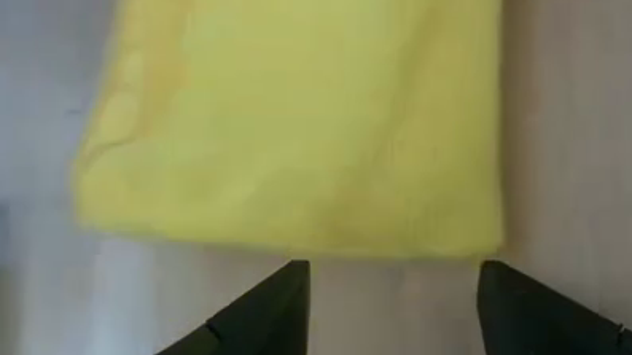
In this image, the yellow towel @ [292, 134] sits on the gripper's left.
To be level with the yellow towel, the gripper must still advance thirty-nine millimetres.
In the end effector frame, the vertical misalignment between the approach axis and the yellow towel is twenty-five millimetres up.
